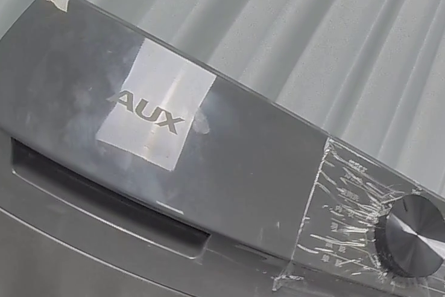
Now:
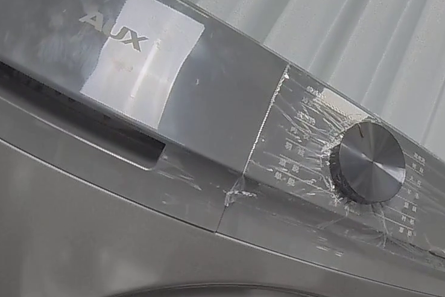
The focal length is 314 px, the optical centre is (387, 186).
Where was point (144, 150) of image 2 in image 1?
[186, 239]
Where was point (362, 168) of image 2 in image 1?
[409, 244]
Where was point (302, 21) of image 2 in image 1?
[322, 64]
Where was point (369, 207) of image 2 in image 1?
[414, 281]
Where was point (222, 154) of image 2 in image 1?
[269, 241]
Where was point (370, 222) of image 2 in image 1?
[415, 294]
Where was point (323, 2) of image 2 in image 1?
[342, 44]
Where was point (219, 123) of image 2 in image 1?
[263, 208]
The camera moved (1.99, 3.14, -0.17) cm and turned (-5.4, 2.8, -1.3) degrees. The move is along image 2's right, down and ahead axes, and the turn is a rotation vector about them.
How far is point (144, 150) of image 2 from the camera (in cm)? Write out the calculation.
In image 1: (186, 239)
Lens distortion: too large to triangulate
Estimated depth ≈ 14.8 cm
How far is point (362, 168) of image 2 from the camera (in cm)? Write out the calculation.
In image 1: (409, 244)
Lens distortion: small
Without the rotation = (409, 244) rotated by (5.4, -2.8, 1.3) degrees = (392, 214)
Shift in y = 214 - 168 = 46 px
Pixels from centre = 214 - 186 = 28 px
Depth = (focal length × move down - pixels from centre × move ahead) / shift = (314 × 3.14 - 28 × (-0.17)) / 46 = (985.96 - (-4.76)) / 46 = 990.72 / 46 = 21.5 cm
